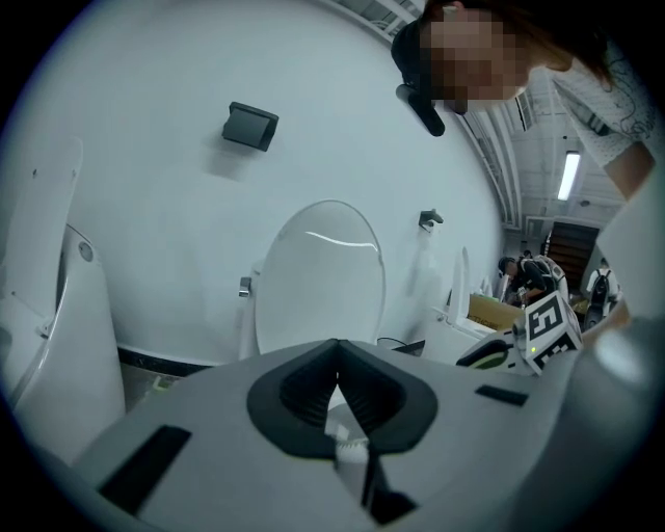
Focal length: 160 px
Behind the spot at pixel [319, 209], at a greater camera distance, sits the spot at pixel [373, 241], by 86 millimetres.
In this image, the depth of the spot at pixel [312, 404] is roughly 75 millimetres.
The spot at pixel [207, 310] lies at roughly 487 millimetres from the camera.
The depth of the spot at pixel [195, 262] is 447 millimetres.
Along the camera's viewing axis, the spot at pixel [404, 184] is 832 millimetres out.
The camera sees the spot at pixel [380, 220] at a depth of 792 millimetres.
As the crow flies, the spot at pixel [207, 310] to the spot at pixel [312, 404] is 627 millimetres.
